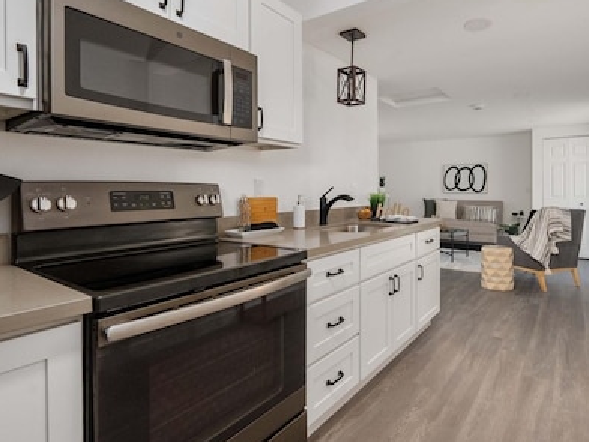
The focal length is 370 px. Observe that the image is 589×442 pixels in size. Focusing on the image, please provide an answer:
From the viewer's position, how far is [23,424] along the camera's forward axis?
0.93 meters

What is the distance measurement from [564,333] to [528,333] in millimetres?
300

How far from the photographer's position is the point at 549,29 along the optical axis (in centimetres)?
233

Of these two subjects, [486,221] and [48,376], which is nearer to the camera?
[48,376]

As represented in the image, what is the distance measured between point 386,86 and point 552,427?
11.4 feet

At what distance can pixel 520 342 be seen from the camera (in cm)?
267

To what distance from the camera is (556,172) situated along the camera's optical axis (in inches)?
230

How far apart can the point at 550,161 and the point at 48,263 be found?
281 inches

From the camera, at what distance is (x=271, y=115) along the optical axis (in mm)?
1959

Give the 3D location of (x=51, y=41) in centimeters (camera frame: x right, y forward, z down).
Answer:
(-67, 118, -52)

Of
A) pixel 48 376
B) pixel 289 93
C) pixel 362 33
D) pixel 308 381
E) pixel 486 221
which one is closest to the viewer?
pixel 48 376

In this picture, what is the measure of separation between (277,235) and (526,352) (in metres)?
2.02

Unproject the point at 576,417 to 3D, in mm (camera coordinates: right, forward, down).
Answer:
(1469, 1739, 1020)

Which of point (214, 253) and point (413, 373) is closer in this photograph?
point (214, 253)

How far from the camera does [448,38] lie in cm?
263

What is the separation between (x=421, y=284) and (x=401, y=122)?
13.6ft

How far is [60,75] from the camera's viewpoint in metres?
1.19

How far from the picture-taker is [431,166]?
829cm

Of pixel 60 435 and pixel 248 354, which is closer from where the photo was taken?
pixel 60 435

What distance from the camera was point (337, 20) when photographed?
7.57 ft

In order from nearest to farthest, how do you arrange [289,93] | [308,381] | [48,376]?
1. [48,376]
2. [308,381]
3. [289,93]

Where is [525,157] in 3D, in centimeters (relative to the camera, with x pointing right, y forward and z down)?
(481, 689, -133)

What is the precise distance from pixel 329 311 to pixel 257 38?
1384 mm
